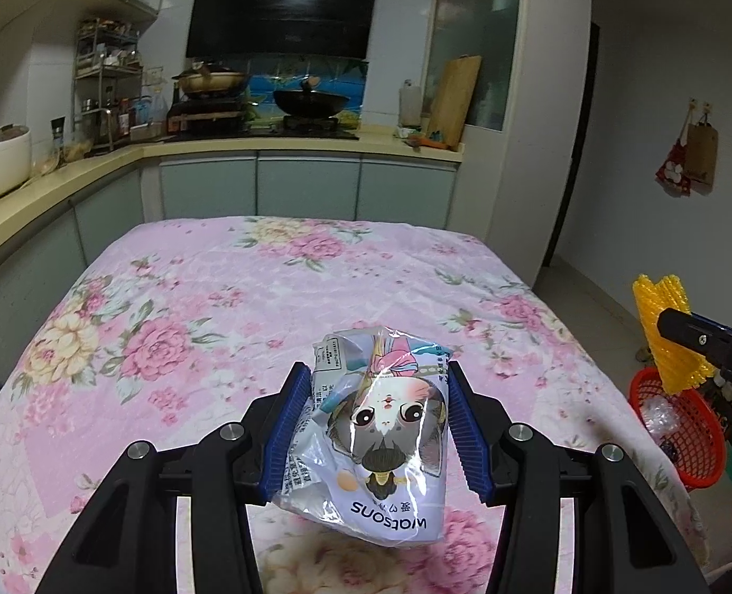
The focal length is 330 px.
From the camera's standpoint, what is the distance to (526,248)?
109.0cm

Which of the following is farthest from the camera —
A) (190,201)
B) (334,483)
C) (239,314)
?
(190,201)

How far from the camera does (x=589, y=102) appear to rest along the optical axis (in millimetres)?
1604

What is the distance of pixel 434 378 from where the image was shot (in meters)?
0.105

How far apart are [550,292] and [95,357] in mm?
2237

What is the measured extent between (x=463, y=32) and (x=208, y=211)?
125.6 cm

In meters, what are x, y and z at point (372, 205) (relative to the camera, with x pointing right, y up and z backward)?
(0.023, 0.336, -1.167)

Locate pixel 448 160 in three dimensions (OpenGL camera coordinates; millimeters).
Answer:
(308, 512, -1118)

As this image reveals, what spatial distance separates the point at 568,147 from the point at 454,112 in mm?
456

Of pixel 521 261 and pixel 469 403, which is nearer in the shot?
pixel 469 403

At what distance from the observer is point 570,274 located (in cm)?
213.7

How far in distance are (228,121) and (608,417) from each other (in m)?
1.344

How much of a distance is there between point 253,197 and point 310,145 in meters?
0.265

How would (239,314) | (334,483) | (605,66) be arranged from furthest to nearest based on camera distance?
(605,66) → (239,314) → (334,483)

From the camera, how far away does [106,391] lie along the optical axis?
0.669 ft

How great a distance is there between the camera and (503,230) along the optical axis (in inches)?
40.50

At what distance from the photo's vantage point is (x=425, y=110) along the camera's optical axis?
4.606 feet

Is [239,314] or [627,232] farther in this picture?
[627,232]

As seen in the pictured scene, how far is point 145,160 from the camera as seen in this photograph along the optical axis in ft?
2.843

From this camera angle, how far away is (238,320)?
0.310 m

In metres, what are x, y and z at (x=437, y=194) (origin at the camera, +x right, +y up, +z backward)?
(0.275, 0.398, -1.195)

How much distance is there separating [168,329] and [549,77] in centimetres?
116.8

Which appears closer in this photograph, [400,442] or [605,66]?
[400,442]
